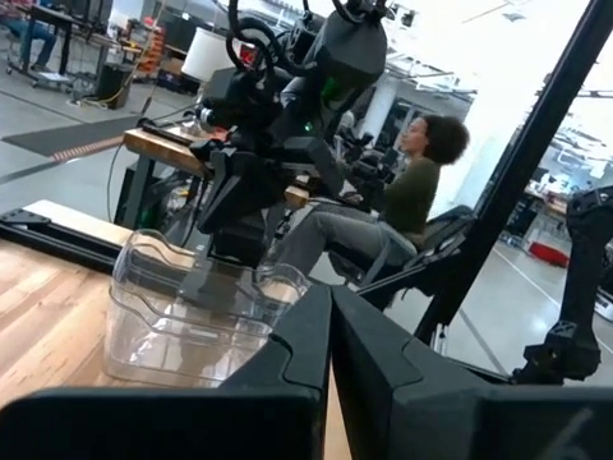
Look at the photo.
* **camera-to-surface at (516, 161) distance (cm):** 61
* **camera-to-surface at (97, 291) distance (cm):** 63
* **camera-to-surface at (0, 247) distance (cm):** 64
